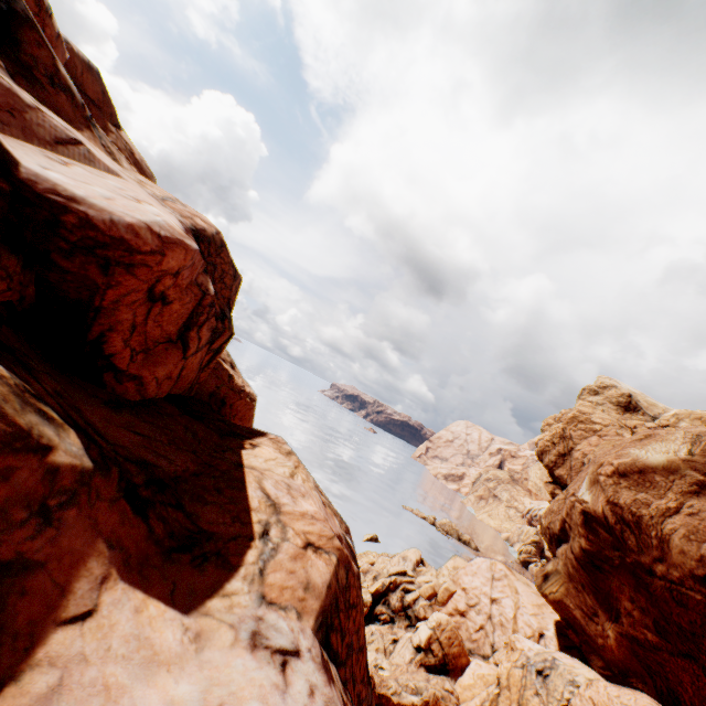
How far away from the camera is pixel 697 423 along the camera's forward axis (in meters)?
53.3

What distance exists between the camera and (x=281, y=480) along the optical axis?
1237 centimetres

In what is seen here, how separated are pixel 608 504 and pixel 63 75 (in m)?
32.6

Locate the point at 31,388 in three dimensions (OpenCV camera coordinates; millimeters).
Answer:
(-6444, 718, 7074)

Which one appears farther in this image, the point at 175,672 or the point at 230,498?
the point at 230,498

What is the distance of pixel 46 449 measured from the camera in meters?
6.26

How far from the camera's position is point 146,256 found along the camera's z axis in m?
9.70

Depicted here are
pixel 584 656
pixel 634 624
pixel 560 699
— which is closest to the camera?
pixel 634 624

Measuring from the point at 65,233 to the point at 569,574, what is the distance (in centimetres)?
3087

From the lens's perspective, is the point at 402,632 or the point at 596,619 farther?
the point at 402,632

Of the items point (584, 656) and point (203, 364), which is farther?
point (584, 656)

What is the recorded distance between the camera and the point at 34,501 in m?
5.91

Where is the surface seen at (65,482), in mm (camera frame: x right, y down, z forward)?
(-5263, 2374, 6465)

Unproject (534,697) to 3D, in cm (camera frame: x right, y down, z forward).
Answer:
(1104, 2097, 2147)

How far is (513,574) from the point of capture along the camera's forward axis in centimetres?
3203

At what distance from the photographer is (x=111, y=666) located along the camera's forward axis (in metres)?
5.54

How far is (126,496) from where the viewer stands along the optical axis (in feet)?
25.5

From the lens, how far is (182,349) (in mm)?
13930

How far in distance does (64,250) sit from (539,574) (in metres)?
32.8

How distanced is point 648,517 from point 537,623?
613 inches

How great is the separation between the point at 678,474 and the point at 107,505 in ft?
80.1

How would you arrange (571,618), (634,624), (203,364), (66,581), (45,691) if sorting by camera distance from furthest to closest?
(571,618) → (634,624) → (203,364) → (66,581) → (45,691)

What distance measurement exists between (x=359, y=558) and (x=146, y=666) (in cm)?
4061
